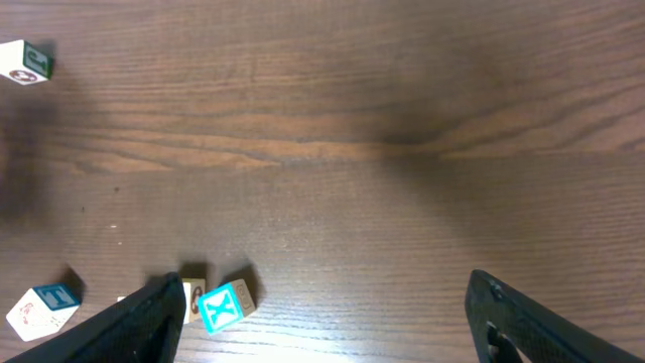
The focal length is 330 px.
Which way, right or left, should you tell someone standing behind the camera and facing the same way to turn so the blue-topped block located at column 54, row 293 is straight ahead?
left

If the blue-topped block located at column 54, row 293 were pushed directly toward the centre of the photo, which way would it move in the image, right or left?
right

